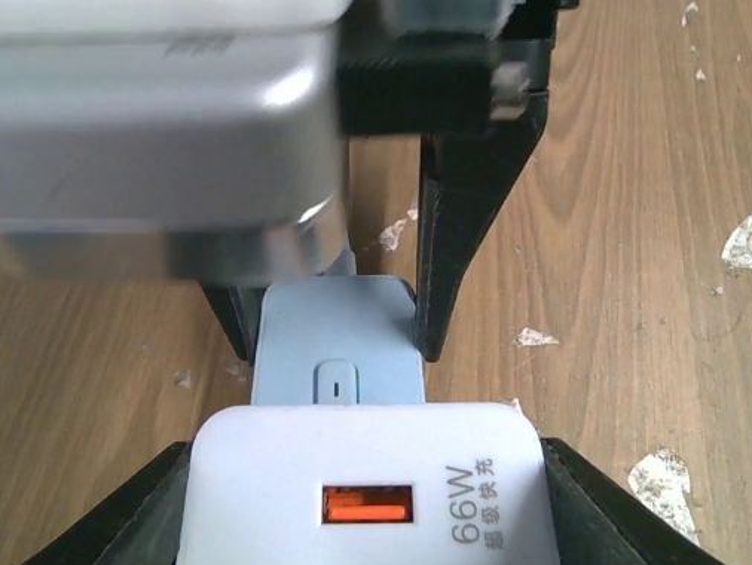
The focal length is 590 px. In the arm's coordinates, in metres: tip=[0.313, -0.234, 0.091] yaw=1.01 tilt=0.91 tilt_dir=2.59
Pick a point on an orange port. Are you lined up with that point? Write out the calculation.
Orange port: pixel (347, 506)
Spot straight below the gripper: (370, 477)
Offset right in the image ≈ -0.003 m
Offset up in the image ≈ -0.006 m
Image right, in the arm's axes = (cos(yaw), sin(yaw)) = (cos(1.01), sin(1.01)) = (0.532, 0.847)
Image up, in the arm's axes = (-sin(yaw), cos(yaw)) = (-0.847, 0.532)
Move = offset right * image right + offset up * image up = -0.003 * (0.532, 0.847) + (-0.006) * (-0.847, 0.532) = (0.003, -0.006) m
New position = tip + move = (0.313, -0.234) + (0.003, -0.006) = (0.316, -0.240) m
Distance to move = sqrt(0.003^2 + (-0.006)^2) = 0.007 m
Lined up (within 0.02 m)? 0.007 < 0.02, so yes
